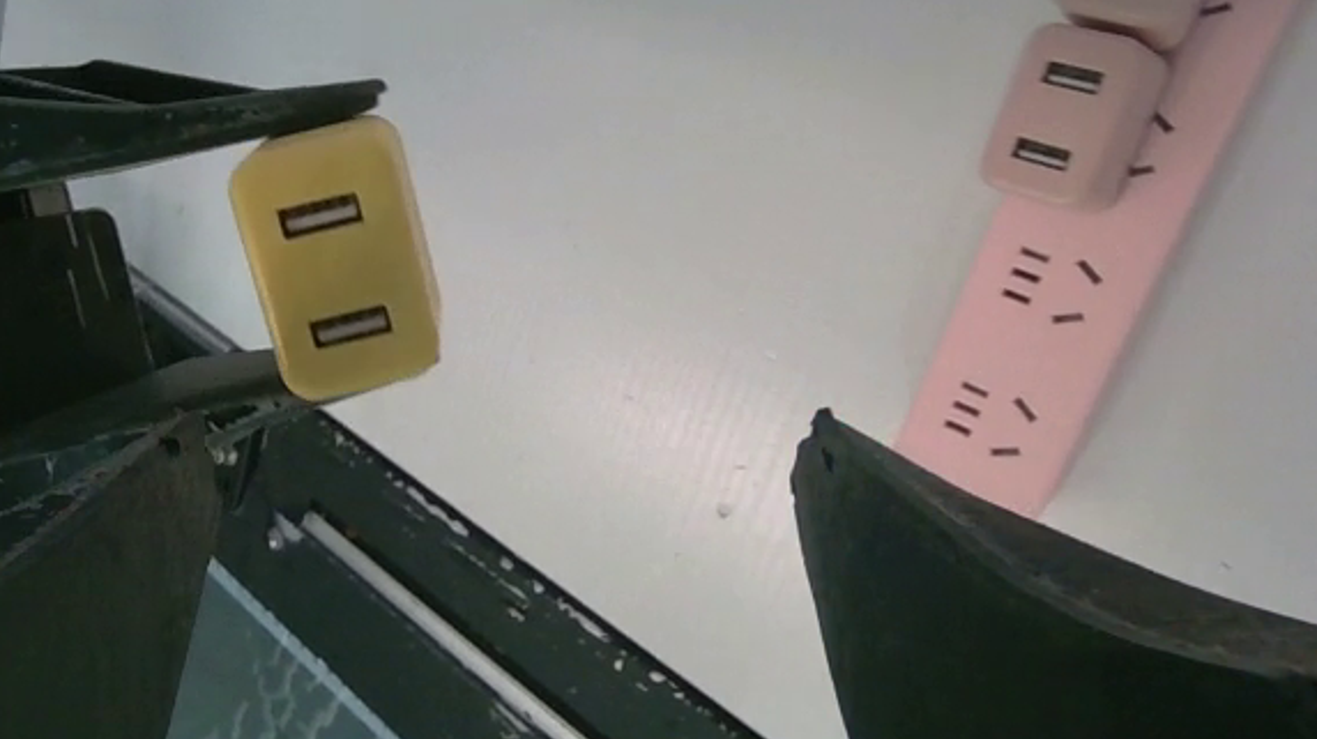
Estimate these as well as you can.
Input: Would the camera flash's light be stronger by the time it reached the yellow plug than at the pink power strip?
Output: yes
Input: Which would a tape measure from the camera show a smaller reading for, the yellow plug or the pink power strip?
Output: the yellow plug
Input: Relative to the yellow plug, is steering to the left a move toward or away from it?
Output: toward
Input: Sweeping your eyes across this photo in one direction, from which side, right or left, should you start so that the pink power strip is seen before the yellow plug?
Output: right
